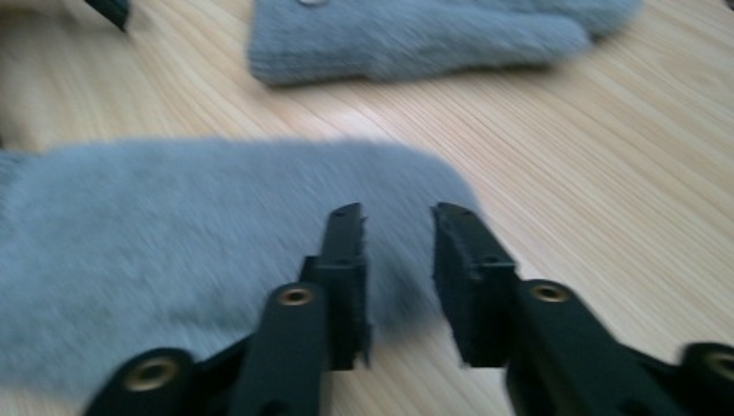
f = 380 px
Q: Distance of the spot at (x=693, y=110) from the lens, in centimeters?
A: In this image, the depth of the spot at (x=693, y=110) is roughly 19.5 centimeters.
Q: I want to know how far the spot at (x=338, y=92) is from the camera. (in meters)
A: The spot at (x=338, y=92) sits 0.199 meters from the camera.
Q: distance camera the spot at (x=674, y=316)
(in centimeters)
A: The distance between the lens and the spot at (x=674, y=316) is 14.1 centimeters.
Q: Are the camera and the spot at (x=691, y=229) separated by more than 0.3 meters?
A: no
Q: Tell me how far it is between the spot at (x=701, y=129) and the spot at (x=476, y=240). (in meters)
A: Taking depth into account, the spot at (x=701, y=129) and the spot at (x=476, y=240) are 0.185 meters apart.
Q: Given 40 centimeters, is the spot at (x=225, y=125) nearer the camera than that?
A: yes
